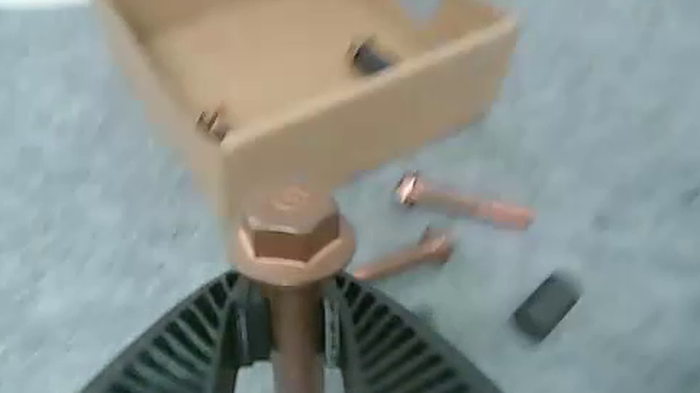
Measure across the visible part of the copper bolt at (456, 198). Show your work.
True size ≈ 7.7 cm
Edges: (396, 186), (533, 215)
Size in the image = √((533 - 396)² + (215 - 186)²) = 140 px
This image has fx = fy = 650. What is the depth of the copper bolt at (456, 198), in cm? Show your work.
Distance = focal length × true size / size in the image = 650 × 7.7 / 140 = 35.8 cm
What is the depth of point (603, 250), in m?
0.355
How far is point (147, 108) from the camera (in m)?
0.400
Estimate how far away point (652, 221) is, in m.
0.370
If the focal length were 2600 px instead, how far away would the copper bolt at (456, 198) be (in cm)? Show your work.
Distance = focal length × true size / size in the image = 2600 × 7.7 / 140 = 143.0 cm
